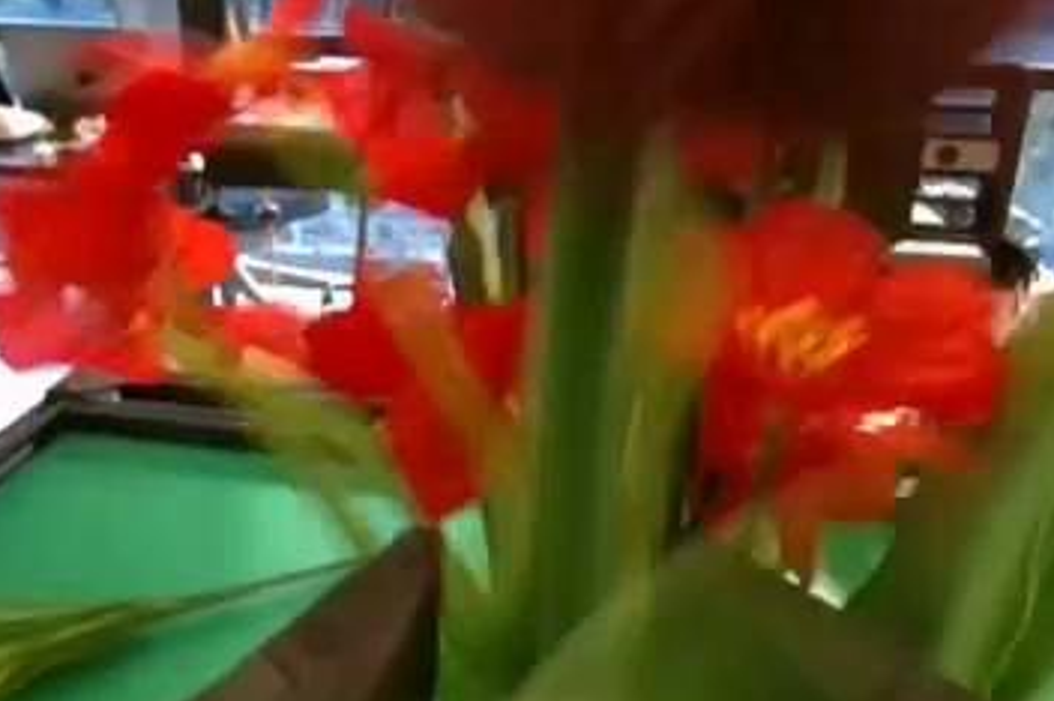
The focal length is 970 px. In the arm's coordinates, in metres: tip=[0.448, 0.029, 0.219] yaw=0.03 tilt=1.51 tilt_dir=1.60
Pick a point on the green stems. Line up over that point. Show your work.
Green stems: pixel (573, 450)
Where the gripper would land: (561, 571)
Error right in the image ≈ 0.000 m
Error up in the image ≈ -0.001 m
Image right, in the arm's axes = (cos(yaw), sin(yaw)) = (cos(0.03), sin(0.03)) = (1.000, 0.030)
Image up, in the arm's axes = (-sin(yaw), cos(yaw)) = (-0.030, 1.000)
Move = error right · image right + error up · image up = 0.000 · (1.000, 0.030) + (-0.001) · (-0.030, 1.000) = (0.000, -0.001) m
Target = tip + move = (0.448, 0.029) + (0.000, -0.001) = (0.448, 0.028) m
Distance to move = √(0.000² + (-0.001)²) = 0.001 m
Lined up already (within 0.02 m)? 0.001 < 0.02, so yes
